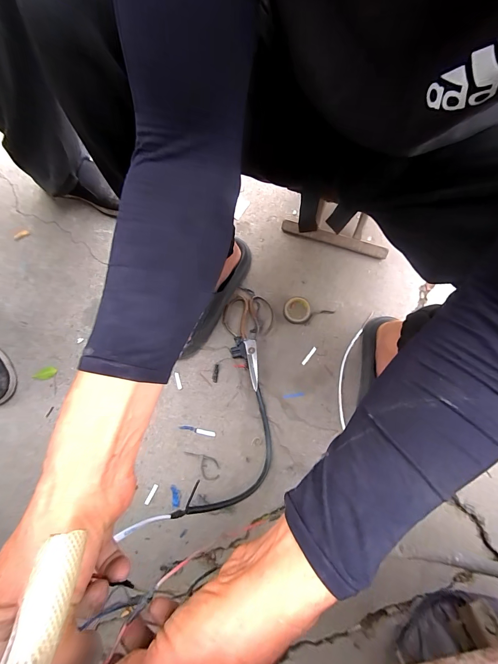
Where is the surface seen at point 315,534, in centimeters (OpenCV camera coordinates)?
(3.9, 11.8, 17.0)

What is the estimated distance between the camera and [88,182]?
63.2cm

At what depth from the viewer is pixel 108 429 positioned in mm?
197

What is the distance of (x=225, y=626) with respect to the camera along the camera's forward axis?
15.5 centimetres

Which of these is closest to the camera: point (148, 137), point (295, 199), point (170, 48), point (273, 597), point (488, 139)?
point (273, 597)

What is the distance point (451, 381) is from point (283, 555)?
146 mm

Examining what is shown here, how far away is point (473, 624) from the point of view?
0.345 metres

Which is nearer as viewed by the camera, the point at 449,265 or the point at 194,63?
the point at 194,63

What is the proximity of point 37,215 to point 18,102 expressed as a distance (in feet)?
1.003

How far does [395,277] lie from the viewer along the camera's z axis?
2.117ft

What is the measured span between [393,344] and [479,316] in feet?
1.080

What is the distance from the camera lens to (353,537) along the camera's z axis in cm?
16.5

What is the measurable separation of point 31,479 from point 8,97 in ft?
2.108

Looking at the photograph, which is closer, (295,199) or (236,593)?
(236,593)

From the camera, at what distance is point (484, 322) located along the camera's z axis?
0.184 metres

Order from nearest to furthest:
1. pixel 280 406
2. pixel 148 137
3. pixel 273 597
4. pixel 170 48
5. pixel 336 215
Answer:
pixel 273 597 → pixel 170 48 → pixel 148 137 → pixel 336 215 → pixel 280 406

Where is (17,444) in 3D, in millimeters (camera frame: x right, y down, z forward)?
(-465, 225, 586)

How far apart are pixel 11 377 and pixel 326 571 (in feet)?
2.257

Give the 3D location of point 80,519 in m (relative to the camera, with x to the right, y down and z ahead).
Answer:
(-0.100, 0.112, 0.174)

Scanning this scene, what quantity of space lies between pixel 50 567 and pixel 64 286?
662 mm

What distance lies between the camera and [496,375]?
17.1 cm

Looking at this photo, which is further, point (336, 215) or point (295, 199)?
point (295, 199)

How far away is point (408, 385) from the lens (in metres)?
0.196
